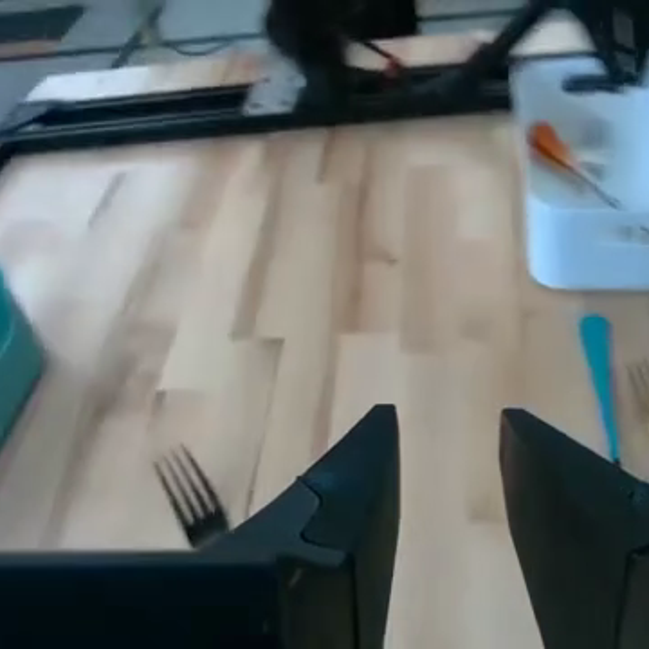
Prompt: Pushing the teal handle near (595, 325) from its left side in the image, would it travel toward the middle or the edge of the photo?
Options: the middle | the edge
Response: the edge

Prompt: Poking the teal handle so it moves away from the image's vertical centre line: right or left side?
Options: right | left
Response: left

